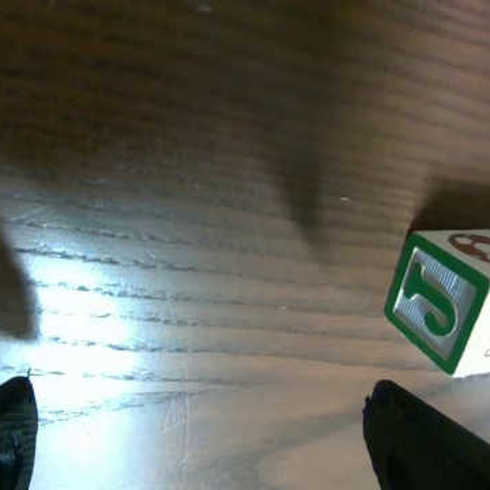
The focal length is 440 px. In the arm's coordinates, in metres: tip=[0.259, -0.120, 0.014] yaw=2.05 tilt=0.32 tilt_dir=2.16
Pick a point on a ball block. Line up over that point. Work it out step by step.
Ball block: at (478, 298)
Going straight down, the gripper lands at: (168, 332)
Gap right in the picture ≈ 0.057 m
Gap up in the picture ≈ 0.022 m
Picture right, in the arm's axes = (cos(yaw), sin(yaw)) = (cos(2.05), sin(2.05)) = (-0.461, 0.887)
Picture up, in the arm's axes = (-sin(yaw), cos(yaw)) = (-0.887, -0.461)
Move = gap right × picture right + gap up × picture up = 0.057 × (-0.461, 0.887) + 0.022 × (-0.887, -0.461) = (-0.046, 0.040) m
Goal = tip + move = (0.259, -0.120) + (-0.046, 0.040) = (0.213, -0.080) m
Distance to move = √((-0.046)² + 0.040²) = 0.061 m
Already lined up (within 0.02 m)? 0.061 ≥ 0.02, so no
